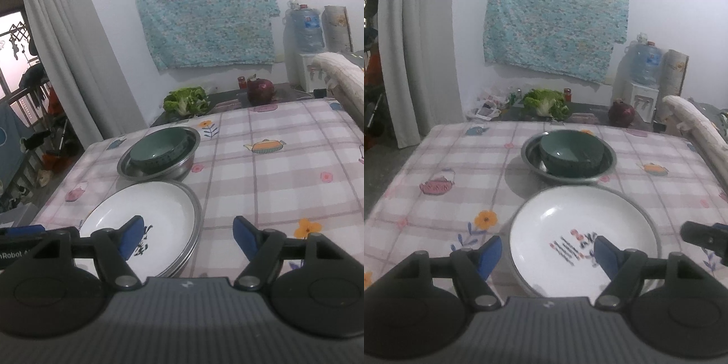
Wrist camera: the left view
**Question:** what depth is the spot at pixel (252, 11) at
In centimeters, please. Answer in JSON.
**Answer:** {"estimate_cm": 135}

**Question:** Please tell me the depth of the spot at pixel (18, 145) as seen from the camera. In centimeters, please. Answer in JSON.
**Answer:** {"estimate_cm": 191}

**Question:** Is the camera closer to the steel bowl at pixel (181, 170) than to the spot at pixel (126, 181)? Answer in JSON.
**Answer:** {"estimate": true}

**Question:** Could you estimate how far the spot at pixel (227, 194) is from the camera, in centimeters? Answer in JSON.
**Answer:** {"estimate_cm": 31}

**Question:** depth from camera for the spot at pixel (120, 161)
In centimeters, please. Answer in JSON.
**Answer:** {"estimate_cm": 41}

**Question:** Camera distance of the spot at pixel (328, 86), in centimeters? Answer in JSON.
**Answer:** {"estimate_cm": 48}

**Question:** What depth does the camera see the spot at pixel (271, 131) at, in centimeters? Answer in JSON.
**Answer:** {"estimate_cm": 40}

